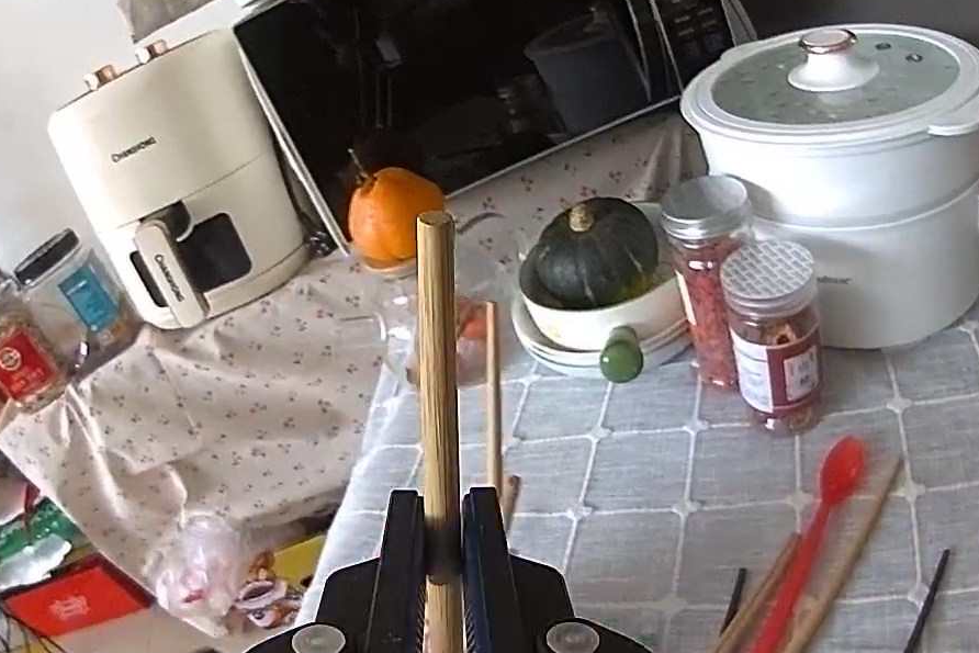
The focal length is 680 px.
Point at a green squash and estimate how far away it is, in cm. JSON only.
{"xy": [597, 255], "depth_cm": 49.2}
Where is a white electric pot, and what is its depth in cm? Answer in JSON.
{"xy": [854, 131], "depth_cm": 31.8}
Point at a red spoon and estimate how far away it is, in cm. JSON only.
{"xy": [841, 468], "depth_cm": 35.5}
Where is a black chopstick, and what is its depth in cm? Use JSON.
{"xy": [921, 621], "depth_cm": 26.2}
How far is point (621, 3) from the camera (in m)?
0.564
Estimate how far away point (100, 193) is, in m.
0.644
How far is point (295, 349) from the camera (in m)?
0.736
